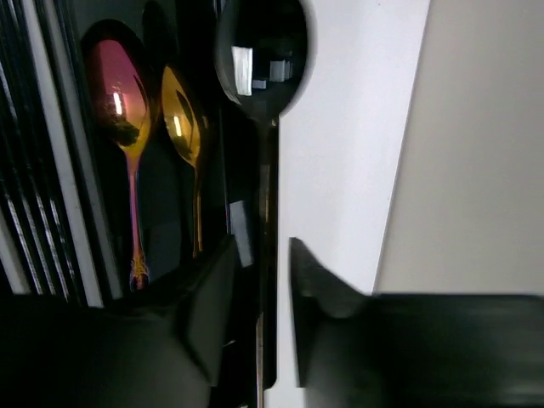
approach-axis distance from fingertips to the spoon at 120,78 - 2.1 in
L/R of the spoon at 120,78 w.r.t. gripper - Left
